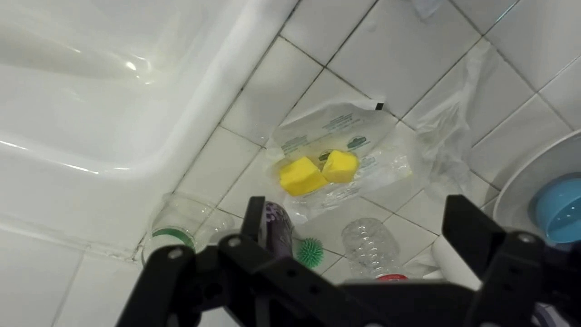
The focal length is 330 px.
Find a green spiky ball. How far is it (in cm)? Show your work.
Position in the image: (310, 253)
Opposite edges: (297, 250), (323, 255)
Size in the image = √((323 - 297)² + (255 - 250)²) = 26 px
Actual size ≈ 3.6 cm
Depth = focal length · actual size / size in the image = 330 · 3.6 / 26 = 45.7 cm
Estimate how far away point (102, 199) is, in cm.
38.5
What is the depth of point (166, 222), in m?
0.416
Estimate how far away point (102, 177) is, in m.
0.366
